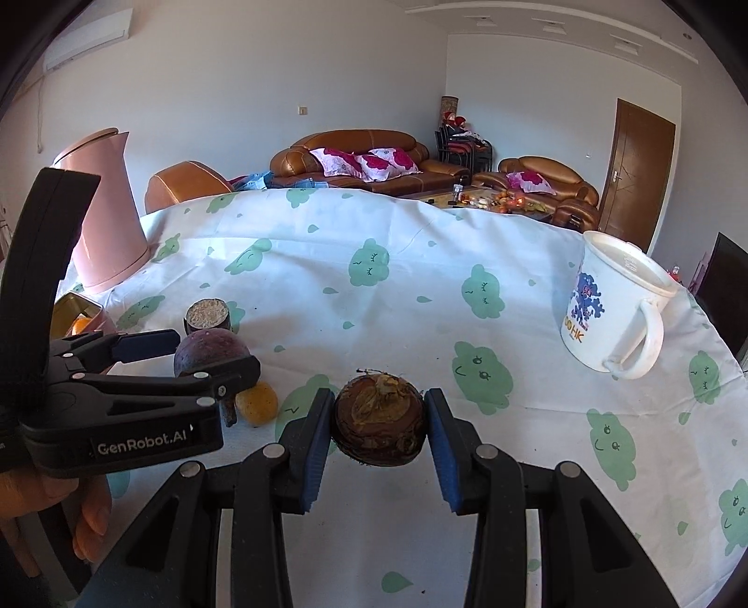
(1) Putting the white printed mug and the brown rough fruit at x=380, y=423 in a lunchbox without changing their sideways order in the image, on which side does the white printed mug end up: left or right?
Options: right | left
Solution: right
(2) If the brown rough fruit at x=380, y=423 were put where the white printed mug is and the white printed mug where the brown rough fruit at x=380, y=423 is, would the white printed mug be moving toward the camera?
Options: yes | no
Solution: yes
(3) If you numbered the brown rough fruit at x=380, y=423 and the white printed mug from right to left, which would get number 1: the brown rough fruit at x=380, y=423 or the white printed mug?
Options: the brown rough fruit | the white printed mug
Solution: the white printed mug
(4) Assuming they are the same real size, which would fill less of this camera's frame, the white printed mug or the brown rough fruit at x=380, y=423?
Options: the white printed mug | the brown rough fruit
Solution: the white printed mug
(5) Reading the image line by line, starting at the top like a page of text, which of the brown rough fruit at x=380, y=423 or the white printed mug comes later?
Options: the white printed mug | the brown rough fruit
Solution: the brown rough fruit
